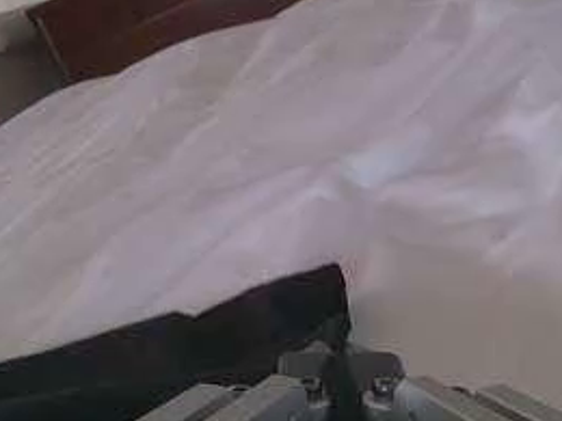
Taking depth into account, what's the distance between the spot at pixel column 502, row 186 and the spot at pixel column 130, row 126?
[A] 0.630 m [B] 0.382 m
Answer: A
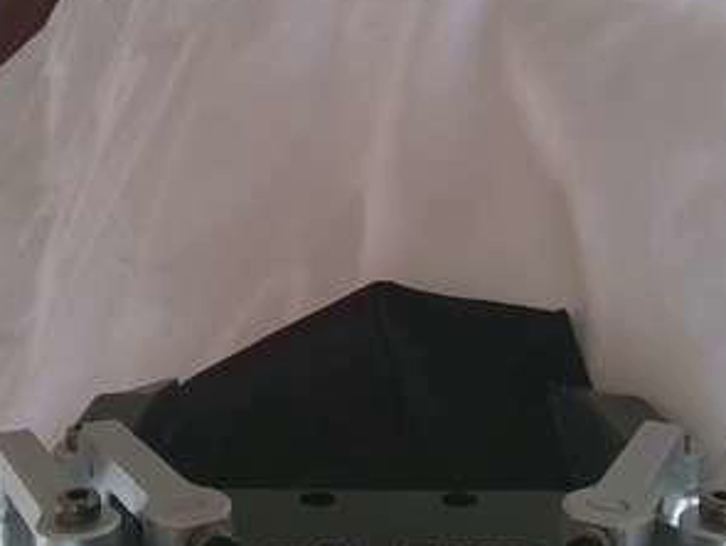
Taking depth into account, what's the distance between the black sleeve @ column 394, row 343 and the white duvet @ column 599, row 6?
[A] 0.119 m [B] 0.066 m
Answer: A
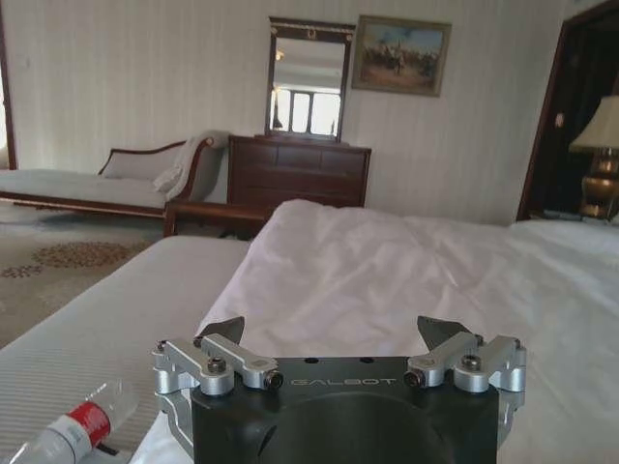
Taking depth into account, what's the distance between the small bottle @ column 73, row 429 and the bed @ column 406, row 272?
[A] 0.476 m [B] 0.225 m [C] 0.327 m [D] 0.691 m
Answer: D
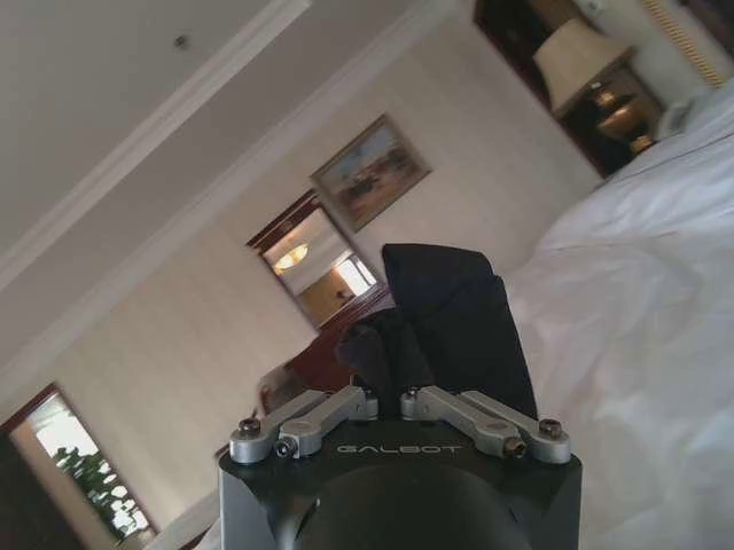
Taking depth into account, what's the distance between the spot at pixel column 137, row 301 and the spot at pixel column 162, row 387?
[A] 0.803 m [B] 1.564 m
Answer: A
